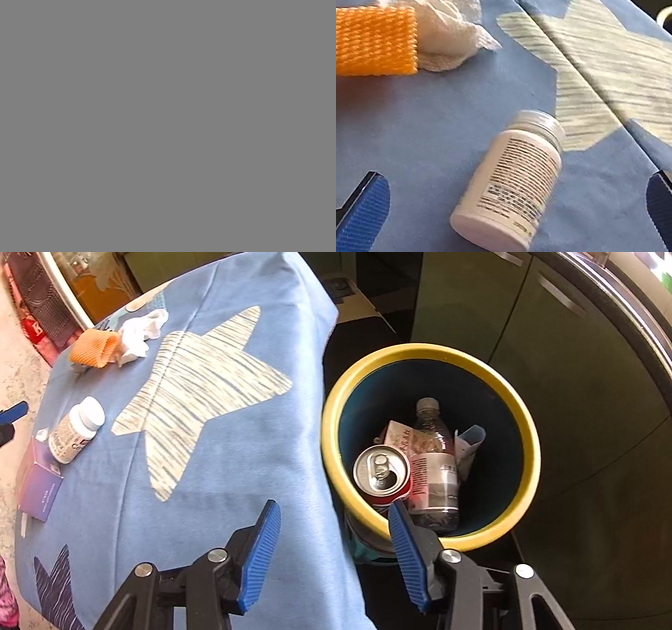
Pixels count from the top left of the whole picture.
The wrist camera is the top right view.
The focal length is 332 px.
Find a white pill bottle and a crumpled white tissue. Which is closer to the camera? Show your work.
White pill bottle: at (509, 182), depth ≈ 17.1 cm
Crumpled white tissue: at (441, 25), depth ≈ 26.0 cm
Compare the depths: 17.1 < 26.0
Closer: white pill bottle
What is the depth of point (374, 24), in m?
0.22
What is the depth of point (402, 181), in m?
0.20
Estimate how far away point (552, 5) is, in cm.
35.1
